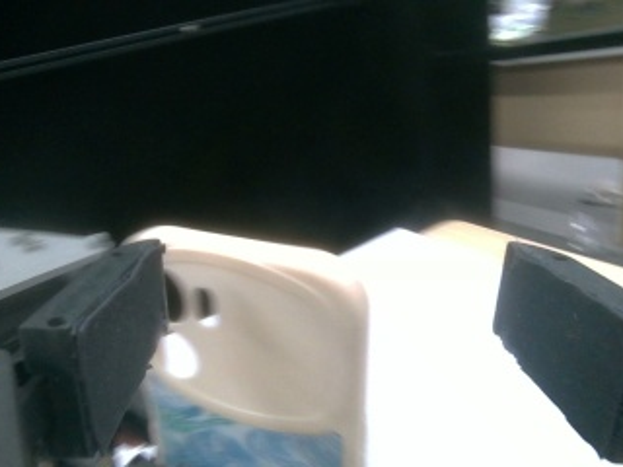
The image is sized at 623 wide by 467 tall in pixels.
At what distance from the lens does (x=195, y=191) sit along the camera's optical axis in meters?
1.19

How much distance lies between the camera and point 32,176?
0.98m

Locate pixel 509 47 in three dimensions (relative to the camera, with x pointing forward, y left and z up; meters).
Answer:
(1.177, -0.539, 0.509)

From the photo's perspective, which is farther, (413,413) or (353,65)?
(353,65)

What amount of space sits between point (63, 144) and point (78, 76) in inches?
6.66

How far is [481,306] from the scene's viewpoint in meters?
0.42

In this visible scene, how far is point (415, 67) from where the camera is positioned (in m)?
1.37

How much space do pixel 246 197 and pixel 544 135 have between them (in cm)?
121.5

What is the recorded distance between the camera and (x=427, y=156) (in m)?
1.50

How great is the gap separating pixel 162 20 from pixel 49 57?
11.70 inches

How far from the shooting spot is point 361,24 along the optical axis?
134.9 cm

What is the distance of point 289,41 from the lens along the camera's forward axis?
1.26 metres

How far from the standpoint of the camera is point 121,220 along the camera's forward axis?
1098 millimetres

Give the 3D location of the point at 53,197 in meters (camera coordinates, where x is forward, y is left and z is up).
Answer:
(1.009, 0.636, 0.089)

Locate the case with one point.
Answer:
(269, 322)

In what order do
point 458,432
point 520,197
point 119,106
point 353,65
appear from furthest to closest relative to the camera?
point 520,197 → point 353,65 → point 119,106 → point 458,432

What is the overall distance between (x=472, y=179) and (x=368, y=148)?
35.7 cm
